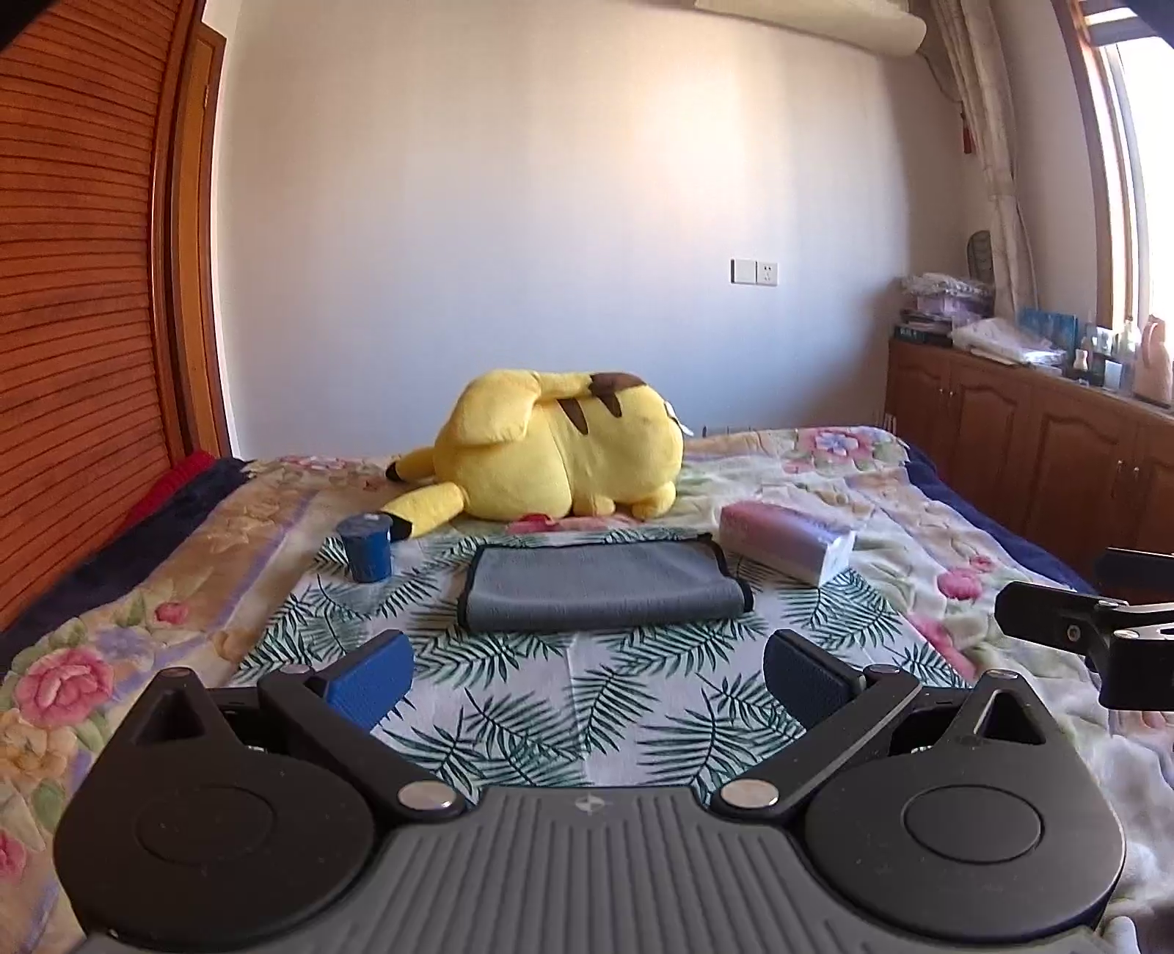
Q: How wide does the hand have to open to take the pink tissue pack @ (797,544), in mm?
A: 74
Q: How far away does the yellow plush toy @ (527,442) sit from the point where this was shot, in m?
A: 0.792
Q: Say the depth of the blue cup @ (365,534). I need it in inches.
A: 23.0
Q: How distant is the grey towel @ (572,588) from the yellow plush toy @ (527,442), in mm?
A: 293
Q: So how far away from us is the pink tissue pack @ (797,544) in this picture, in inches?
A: 23.8
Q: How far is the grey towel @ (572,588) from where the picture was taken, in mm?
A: 574
